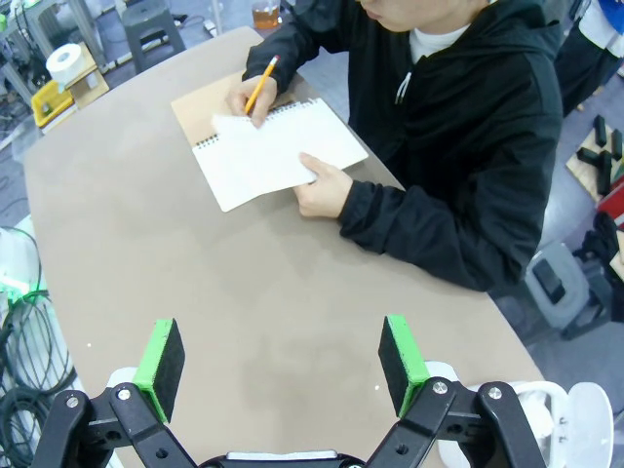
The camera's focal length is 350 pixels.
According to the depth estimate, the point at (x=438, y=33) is 41.6 cm from the camera.
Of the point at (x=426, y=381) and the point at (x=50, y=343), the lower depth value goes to the point at (x=426, y=381).
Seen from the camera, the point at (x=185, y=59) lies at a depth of 66.3 cm.
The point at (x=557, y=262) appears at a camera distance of 101.7 cm.
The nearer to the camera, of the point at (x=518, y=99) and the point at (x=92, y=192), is the point at (x=518, y=99).
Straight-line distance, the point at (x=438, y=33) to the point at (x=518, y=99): 14.9 cm.
